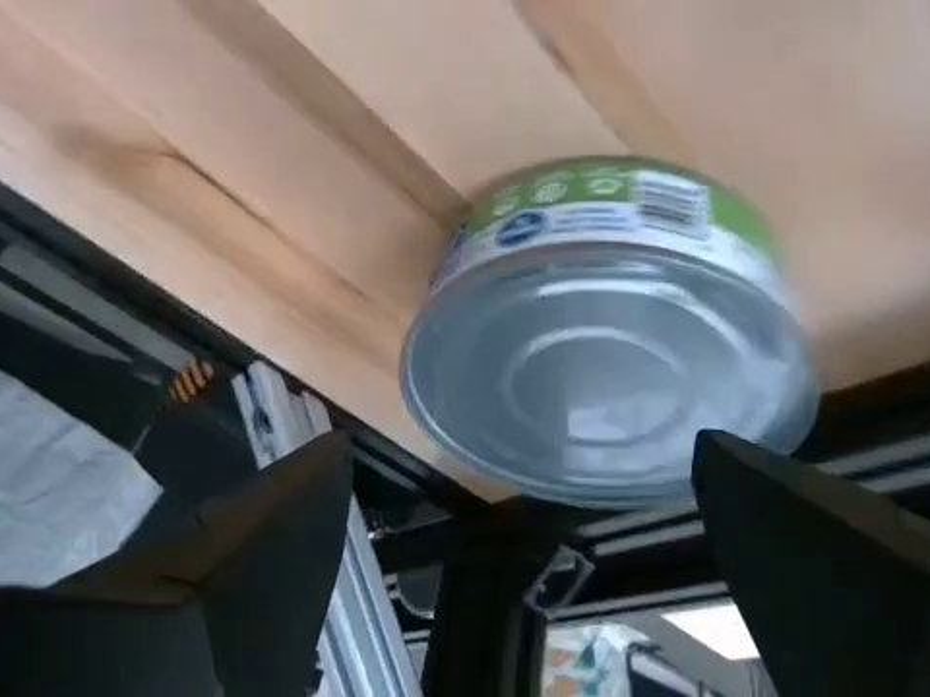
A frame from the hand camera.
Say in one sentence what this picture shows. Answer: It is a close view, between two dark gripper fingers, of a food-style tin on a light wooden surface.
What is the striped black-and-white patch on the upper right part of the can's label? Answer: A barcode
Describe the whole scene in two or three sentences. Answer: A metal can with a green and white label sits on a pale wooden surface, its bare metal end facing the camera. Two dark gripper fingers reach in from the lower left and lower right. Beyond the edge of the wood are metal rails, dark framing and some pale material.
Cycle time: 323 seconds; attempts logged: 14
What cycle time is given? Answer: 323 seconds
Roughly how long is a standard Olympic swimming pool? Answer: 50 metres
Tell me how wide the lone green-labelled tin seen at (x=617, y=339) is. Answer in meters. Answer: About 0.082 metres.
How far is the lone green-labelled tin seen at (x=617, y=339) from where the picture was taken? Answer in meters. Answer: About 0.126 metres.
